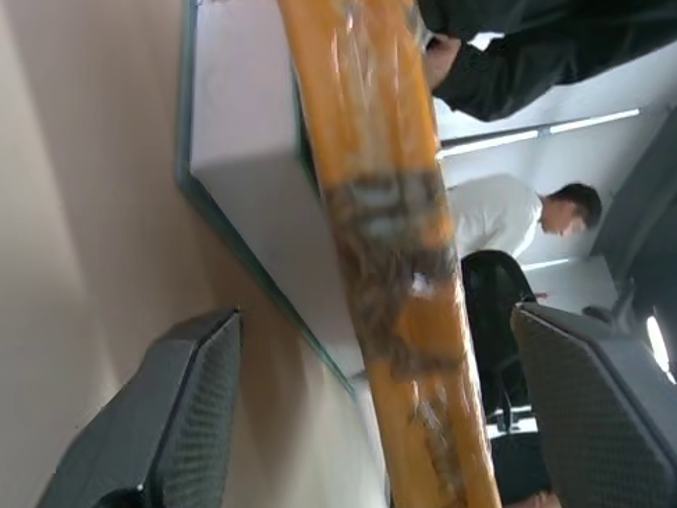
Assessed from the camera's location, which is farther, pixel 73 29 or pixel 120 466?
pixel 73 29

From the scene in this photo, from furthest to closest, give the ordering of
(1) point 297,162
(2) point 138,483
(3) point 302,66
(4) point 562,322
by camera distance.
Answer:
(1) point 297,162 → (3) point 302,66 → (4) point 562,322 → (2) point 138,483

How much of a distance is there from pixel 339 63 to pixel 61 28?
53mm

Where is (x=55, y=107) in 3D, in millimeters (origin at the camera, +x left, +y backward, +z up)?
(50, -96, 26)

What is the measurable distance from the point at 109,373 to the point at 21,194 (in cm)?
3.4

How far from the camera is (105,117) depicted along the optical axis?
112 millimetres

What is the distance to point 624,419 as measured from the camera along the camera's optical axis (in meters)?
0.07

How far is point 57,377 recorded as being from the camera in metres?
0.08

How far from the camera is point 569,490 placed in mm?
82

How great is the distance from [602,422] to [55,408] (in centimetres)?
7.7

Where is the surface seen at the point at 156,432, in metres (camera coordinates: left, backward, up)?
(0.022, -0.066, -0.022)

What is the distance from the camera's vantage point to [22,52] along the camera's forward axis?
9.0 centimetres

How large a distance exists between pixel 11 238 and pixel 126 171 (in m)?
0.04

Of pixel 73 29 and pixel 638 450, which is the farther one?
pixel 73 29

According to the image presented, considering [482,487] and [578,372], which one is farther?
[482,487]

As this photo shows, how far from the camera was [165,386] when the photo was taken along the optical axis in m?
0.07

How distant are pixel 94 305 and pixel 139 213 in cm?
2.9

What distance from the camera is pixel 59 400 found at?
0.264 ft

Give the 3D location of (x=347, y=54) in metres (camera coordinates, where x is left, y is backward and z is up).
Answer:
(-0.002, -0.105, 0.038)

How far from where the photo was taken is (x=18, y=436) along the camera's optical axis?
72 millimetres

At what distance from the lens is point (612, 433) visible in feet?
0.23

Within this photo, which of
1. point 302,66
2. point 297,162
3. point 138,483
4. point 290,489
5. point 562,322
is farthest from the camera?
point 290,489
